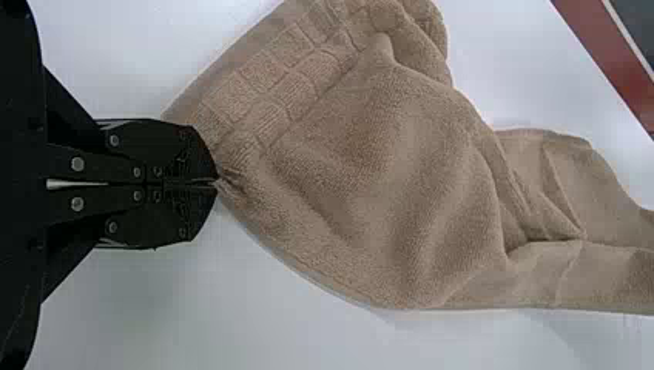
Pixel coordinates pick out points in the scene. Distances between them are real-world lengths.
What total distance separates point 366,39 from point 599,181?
1.096 ft

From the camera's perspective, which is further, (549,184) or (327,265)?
(549,184)

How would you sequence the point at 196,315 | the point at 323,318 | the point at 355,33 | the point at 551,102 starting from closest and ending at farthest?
the point at 196,315
the point at 323,318
the point at 355,33
the point at 551,102

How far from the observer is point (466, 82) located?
1.083ft

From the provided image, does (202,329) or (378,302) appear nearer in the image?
(202,329)

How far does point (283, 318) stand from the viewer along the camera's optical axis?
0.229 meters

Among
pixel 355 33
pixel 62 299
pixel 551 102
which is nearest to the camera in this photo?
pixel 62 299

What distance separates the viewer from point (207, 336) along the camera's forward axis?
0.672 ft

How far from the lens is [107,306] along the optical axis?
18.1cm

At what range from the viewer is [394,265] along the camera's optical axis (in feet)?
0.881

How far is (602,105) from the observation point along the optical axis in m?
0.461

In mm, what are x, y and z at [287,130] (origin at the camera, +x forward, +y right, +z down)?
(249, -29, -40)

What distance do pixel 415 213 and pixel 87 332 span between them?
22.5 centimetres

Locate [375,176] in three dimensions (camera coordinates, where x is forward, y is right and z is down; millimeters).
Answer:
(255, 37, -5)

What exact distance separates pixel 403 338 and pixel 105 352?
0.675ft

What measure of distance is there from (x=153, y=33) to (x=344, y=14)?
14.5cm

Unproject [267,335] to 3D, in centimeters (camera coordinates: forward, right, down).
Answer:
(22.3, -4.0, 10.2)

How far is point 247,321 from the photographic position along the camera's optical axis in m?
0.218

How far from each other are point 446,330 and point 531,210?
0.494 feet

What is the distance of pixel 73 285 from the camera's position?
17.5 centimetres

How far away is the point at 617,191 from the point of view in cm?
39.5

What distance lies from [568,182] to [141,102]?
1.408 feet
